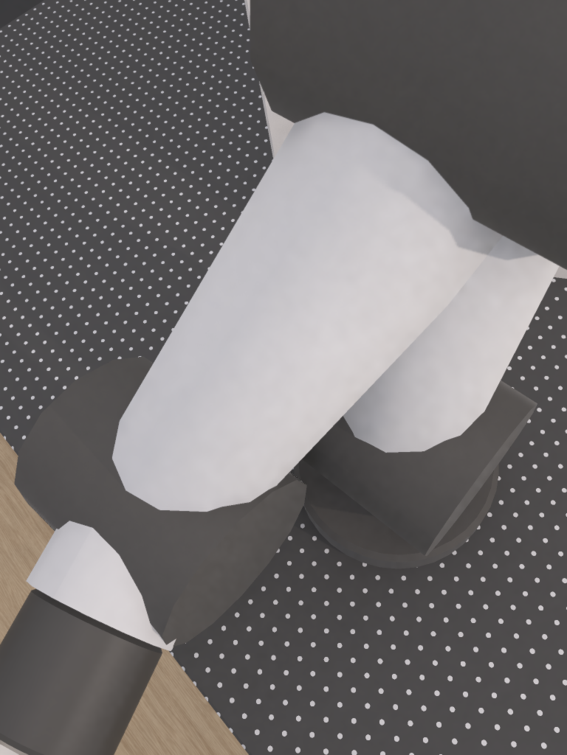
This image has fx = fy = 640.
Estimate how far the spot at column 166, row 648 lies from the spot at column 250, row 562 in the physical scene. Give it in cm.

6.2

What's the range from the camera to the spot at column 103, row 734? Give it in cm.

29.6

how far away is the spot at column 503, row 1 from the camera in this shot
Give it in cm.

14.4

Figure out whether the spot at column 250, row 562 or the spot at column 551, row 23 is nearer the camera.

spot at column 551, row 23

